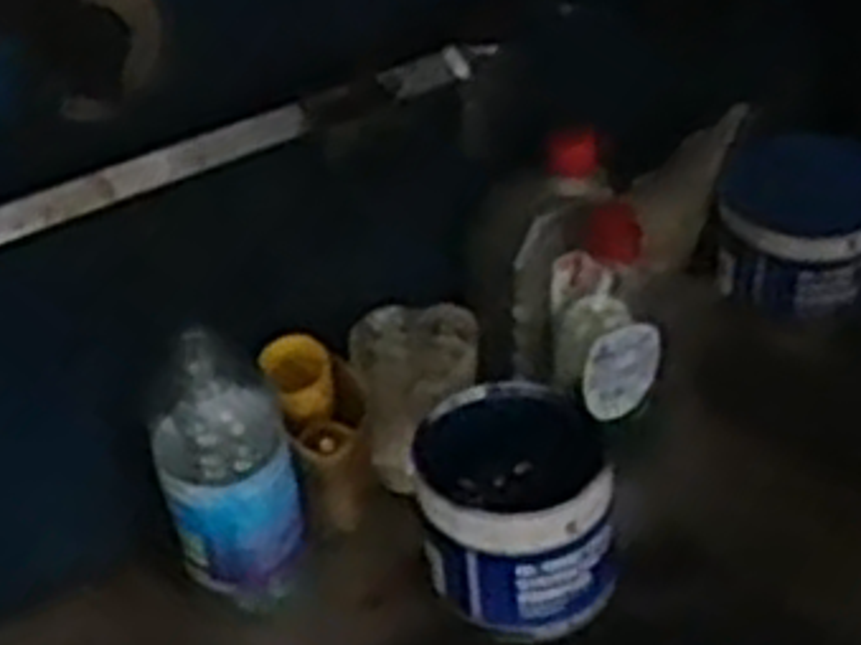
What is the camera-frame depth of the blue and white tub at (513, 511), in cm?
87.3
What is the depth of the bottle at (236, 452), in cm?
87.9
